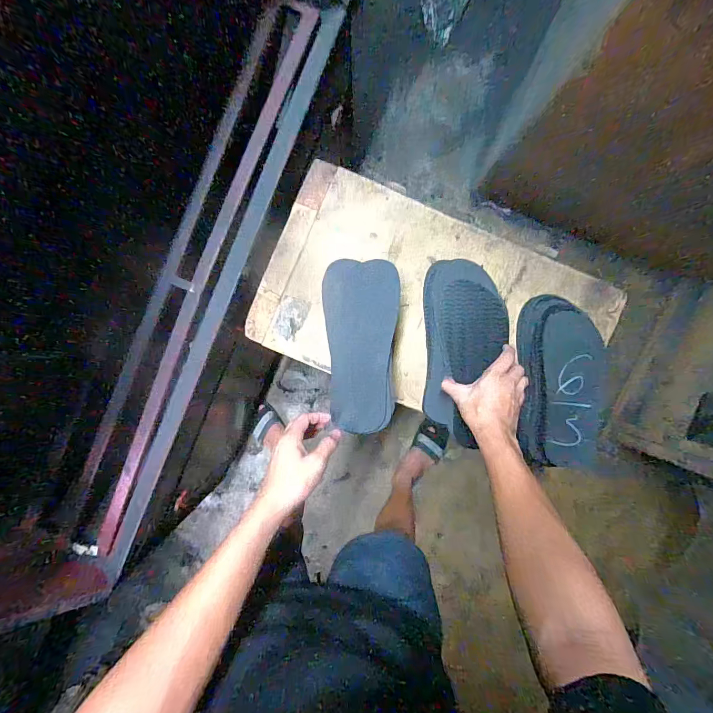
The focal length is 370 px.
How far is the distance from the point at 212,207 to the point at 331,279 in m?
0.263

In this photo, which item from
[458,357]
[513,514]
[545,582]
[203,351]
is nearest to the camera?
[545,582]

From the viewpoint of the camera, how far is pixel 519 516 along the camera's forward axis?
0.431 metres

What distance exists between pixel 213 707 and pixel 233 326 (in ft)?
1.849

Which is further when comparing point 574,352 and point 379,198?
point 379,198

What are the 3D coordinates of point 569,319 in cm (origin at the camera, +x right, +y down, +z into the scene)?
(38.0, -6.6, 66.2)

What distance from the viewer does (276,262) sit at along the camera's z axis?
0.738 metres

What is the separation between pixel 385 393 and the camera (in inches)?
24.68

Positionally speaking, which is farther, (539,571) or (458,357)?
(458,357)

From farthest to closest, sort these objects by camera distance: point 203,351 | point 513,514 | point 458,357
1. point 203,351
2. point 458,357
3. point 513,514

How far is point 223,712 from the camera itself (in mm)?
329

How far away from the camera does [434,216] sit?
0.734m

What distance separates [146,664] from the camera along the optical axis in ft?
1.035

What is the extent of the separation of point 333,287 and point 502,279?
35.0cm

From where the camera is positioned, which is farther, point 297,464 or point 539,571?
point 297,464

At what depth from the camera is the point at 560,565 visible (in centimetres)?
37.4

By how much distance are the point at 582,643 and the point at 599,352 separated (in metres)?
0.474

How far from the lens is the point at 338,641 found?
395 millimetres

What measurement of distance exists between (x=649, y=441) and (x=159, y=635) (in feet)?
2.158

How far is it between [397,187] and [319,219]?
16.8 cm

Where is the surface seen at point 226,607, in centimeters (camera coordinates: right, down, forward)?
(-12.8, 24.7, 36.7)

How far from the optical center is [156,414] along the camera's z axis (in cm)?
71.0

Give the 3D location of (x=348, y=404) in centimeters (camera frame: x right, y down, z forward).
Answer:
(-1.4, 8.1, 63.1)
